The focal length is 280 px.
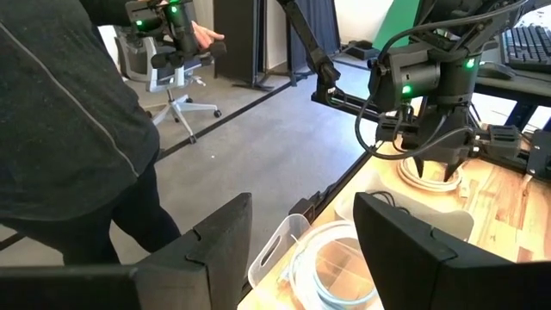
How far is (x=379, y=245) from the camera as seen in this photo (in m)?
0.084

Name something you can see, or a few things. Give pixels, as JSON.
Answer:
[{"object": "person", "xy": [70, 129]}]

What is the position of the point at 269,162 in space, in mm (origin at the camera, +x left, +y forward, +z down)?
(82, 1985, 47)

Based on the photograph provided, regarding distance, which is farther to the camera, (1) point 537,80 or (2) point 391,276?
(1) point 537,80

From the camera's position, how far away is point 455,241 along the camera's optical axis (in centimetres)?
6.6

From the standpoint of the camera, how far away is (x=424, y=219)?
50.4cm

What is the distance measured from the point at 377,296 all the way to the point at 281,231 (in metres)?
0.166

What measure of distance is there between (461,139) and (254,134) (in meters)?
1.966

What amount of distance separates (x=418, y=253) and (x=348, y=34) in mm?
3794

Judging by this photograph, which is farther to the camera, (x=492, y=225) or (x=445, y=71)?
(x=492, y=225)

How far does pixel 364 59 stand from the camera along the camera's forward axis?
333.5cm

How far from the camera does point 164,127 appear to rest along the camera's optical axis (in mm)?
2351

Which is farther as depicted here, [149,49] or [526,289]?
[149,49]

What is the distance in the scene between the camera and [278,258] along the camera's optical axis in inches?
17.53

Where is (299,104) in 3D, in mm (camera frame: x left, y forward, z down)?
(-176, 2636, -483)

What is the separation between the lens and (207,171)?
1.910 meters

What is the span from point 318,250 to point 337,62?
3229 millimetres

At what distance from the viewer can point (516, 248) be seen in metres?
0.492
